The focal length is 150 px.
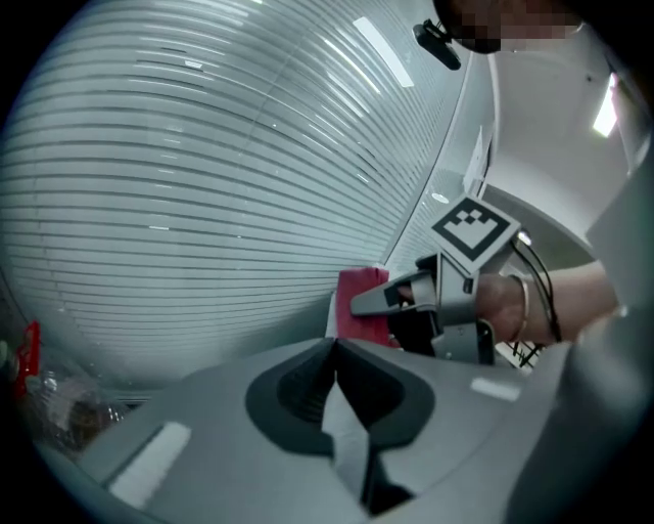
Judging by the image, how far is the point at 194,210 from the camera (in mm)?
180

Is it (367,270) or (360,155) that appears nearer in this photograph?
(367,270)

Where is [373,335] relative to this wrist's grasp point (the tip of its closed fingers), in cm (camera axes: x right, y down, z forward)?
(4.3, 3.1, 5.6)

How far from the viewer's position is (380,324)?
0.549 ft

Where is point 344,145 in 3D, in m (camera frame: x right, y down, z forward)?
(0.031, -0.234, 0.265)

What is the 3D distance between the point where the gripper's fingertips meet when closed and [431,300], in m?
0.082

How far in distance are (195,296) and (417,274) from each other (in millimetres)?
360

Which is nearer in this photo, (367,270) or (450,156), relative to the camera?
(367,270)

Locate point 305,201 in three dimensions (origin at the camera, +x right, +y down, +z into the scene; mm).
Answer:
(-48, -119, 287)

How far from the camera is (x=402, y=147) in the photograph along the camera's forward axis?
1.150 feet

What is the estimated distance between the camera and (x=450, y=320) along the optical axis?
0.311 ft

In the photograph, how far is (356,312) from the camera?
0.563ft

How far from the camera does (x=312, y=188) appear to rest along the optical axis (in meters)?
0.281

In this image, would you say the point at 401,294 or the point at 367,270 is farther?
the point at 367,270

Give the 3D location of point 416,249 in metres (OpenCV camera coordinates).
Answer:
(0.484, -0.073, 0.790)

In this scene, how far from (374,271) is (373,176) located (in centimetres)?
28.2

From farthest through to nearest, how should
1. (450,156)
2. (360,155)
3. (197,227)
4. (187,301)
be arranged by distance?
1. (450,156)
2. (360,155)
3. (187,301)
4. (197,227)

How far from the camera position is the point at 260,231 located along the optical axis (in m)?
0.265

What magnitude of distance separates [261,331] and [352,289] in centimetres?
34.4

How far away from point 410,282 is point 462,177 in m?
1.110

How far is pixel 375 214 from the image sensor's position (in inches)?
17.15

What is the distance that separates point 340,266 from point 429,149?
531 millimetres

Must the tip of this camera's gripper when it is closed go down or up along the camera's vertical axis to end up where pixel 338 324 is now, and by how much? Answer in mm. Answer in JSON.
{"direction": "down", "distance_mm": 24}

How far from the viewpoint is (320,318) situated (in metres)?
0.552

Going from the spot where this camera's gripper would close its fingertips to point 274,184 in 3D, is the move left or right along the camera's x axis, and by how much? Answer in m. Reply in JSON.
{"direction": "left", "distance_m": 0.101}

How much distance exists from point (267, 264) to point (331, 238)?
0.167 meters

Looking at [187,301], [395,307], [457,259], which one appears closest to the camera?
[457,259]
